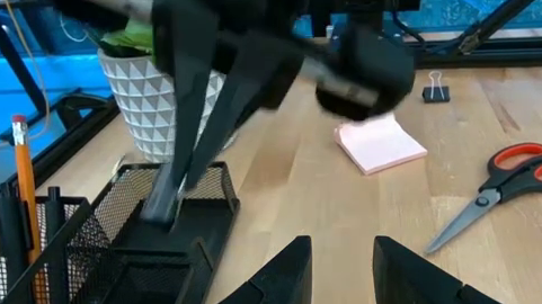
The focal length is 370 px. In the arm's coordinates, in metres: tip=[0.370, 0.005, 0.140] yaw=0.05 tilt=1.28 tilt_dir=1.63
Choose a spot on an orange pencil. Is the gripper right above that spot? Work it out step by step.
Orange pencil: pixel (26, 170)
Spot straight below the gripper: below the picture
Error right in the picture: about -0.178 m
Error up in the picture: about 0.107 m
Picture right, in the arm's axes = (cos(yaw), sin(yaw)) = (cos(0.05), sin(0.05)) = (0.999, 0.050)
Picture up, in the arm's axes = (-sin(yaw), cos(yaw)) = (-0.050, 0.999)
Move = error right * picture right + error up * picture up = -0.178 * (0.999, 0.050) + 0.107 * (-0.050, 0.999) = (-0.183, 0.098) m
Target = tip + move = (0.370, 0.005) + (-0.183, 0.098) = (0.187, 0.103) m
Length of the move = sqrt((-0.183)^2 + 0.098^2) = 0.208 m
Lined up (within 0.02 m)? 0.208 >= 0.02, so no
